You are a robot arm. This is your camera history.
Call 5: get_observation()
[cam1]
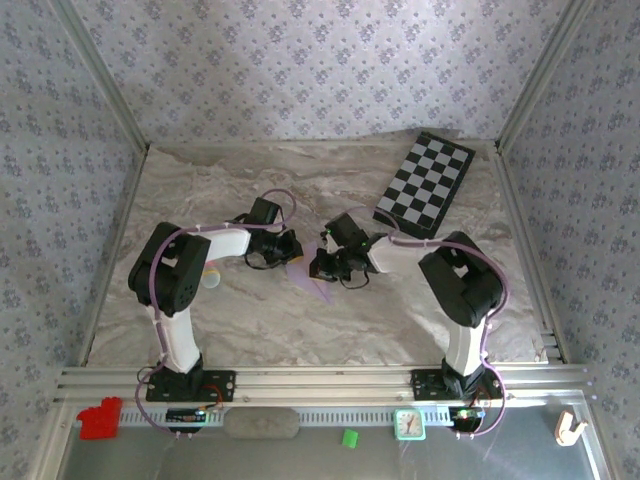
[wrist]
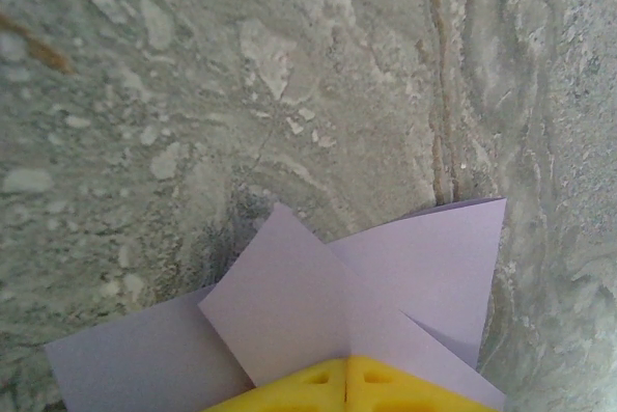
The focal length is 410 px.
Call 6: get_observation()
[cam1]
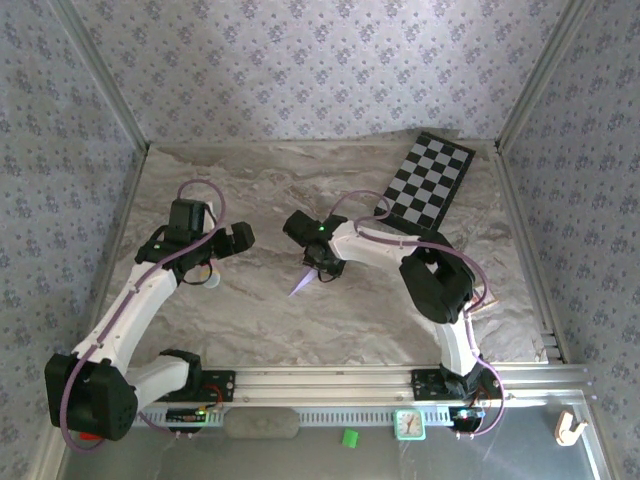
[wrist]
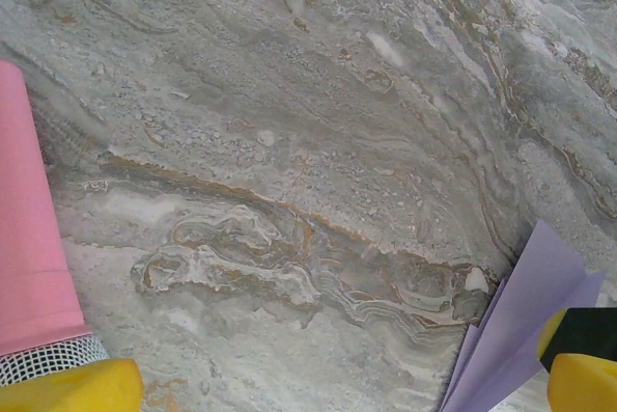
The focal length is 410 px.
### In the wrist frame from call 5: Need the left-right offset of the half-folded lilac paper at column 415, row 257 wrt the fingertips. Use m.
right: 0.017 metres

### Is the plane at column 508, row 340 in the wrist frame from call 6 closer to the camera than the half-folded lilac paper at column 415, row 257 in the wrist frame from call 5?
no

